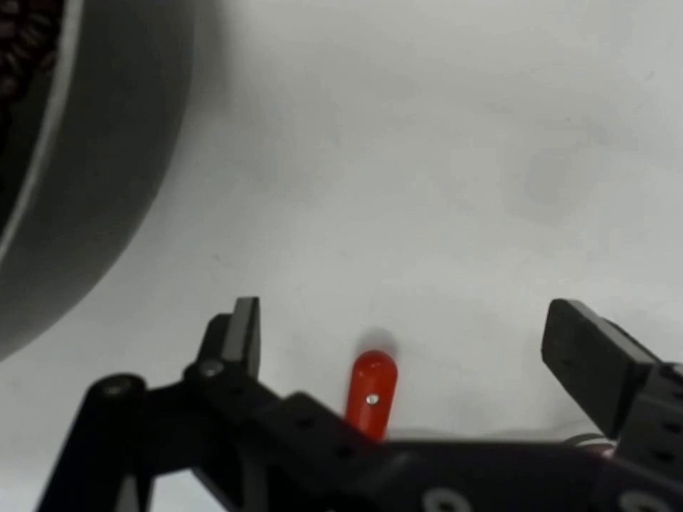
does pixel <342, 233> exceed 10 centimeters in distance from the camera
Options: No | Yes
Yes
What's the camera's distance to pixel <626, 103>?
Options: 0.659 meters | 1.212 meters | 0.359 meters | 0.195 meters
0.195 meters
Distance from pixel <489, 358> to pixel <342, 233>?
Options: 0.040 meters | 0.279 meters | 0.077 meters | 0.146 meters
0.077 meters
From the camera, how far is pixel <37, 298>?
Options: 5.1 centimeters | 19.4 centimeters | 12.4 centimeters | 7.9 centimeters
12.4 centimeters
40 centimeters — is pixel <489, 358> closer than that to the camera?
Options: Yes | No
Yes
